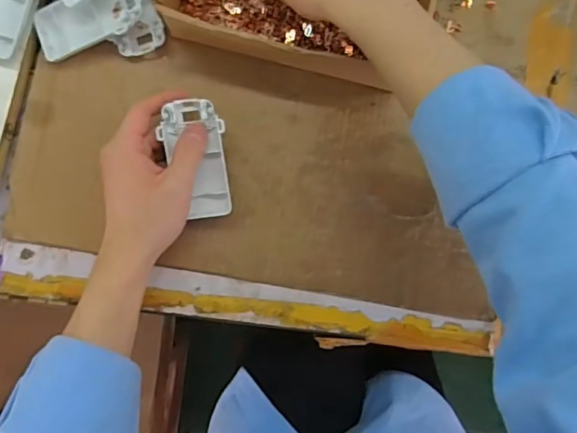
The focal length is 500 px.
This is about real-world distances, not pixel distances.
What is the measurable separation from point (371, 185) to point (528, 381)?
222mm

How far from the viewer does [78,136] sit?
44.4cm

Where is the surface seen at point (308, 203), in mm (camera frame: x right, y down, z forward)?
(18, -12, 435)

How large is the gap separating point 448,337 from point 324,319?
4.37 inches

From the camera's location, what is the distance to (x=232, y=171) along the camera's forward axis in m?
0.442

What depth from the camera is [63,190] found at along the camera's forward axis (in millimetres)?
444

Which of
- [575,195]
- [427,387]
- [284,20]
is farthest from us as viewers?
[427,387]

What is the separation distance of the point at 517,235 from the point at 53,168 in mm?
374

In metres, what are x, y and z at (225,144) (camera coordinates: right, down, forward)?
(-0.055, -0.064, 0.443)

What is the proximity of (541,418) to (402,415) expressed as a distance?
278mm

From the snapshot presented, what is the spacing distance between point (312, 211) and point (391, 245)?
0.078 metres

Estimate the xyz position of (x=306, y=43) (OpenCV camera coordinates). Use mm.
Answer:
(15, -144, 406)

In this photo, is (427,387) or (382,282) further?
(427,387)

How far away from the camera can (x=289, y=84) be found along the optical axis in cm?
42.9

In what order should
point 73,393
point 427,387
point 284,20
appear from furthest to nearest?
point 427,387 → point 284,20 → point 73,393

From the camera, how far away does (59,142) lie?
17.38 inches

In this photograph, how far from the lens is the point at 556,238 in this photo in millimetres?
254

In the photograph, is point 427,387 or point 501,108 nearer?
point 501,108

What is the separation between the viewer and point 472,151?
0.280 m

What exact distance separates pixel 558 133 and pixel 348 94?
0.216 meters

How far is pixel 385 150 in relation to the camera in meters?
0.446

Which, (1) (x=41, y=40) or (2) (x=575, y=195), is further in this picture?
(1) (x=41, y=40)

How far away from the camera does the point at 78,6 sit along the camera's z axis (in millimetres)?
413
